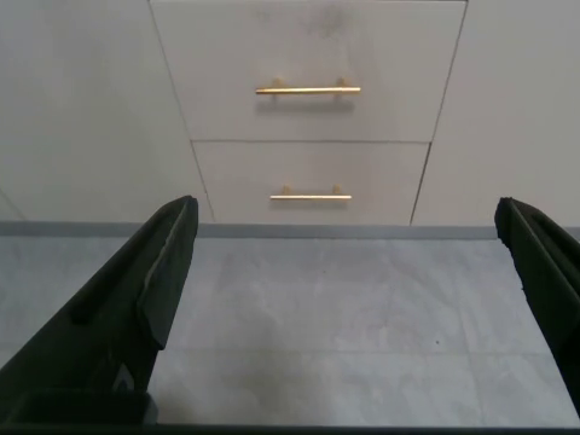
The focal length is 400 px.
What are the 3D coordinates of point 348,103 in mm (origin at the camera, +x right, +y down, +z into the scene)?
(92, -177, 608)

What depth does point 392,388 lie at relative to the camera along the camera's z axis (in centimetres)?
69.7

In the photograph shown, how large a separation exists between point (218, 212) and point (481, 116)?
1.708ft

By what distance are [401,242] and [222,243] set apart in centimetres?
40.2

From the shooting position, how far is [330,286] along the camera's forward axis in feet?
2.686

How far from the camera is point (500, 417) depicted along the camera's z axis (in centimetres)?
66.0

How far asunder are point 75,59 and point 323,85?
14.00 inches

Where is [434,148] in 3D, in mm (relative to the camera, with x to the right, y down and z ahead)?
(250, -120, 665)

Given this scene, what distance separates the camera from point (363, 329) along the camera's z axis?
76.0cm

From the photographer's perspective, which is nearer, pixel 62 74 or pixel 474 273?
pixel 62 74

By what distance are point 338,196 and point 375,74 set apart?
0.245 metres

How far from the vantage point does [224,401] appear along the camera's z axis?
700mm

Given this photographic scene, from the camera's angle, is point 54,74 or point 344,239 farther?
point 344,239

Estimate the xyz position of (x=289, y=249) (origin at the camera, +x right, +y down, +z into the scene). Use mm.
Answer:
(1, 71, 885)

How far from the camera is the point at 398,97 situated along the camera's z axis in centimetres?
59.4

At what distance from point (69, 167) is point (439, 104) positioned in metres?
0.656

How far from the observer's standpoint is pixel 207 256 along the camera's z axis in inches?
34.56

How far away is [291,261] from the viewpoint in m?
0.865

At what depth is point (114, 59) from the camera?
581 millimetres

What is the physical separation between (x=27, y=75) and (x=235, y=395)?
0.606m

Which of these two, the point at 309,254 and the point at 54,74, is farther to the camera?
the point at 309,254
